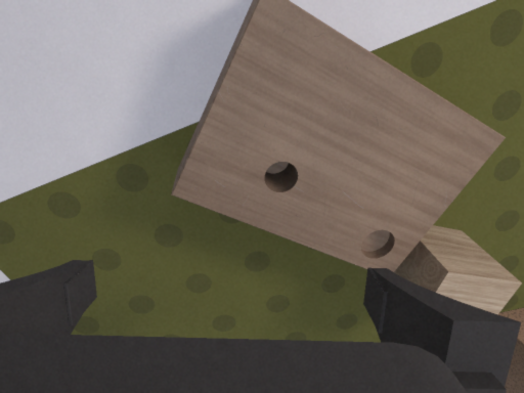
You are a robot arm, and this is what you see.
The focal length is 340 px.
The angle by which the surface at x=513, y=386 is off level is 90 deg.
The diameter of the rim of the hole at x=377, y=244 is 19 millimetres.
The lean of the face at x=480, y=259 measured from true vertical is 0 deg.
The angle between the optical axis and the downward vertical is 28 deg.
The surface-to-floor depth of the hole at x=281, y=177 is 23 millimetres.
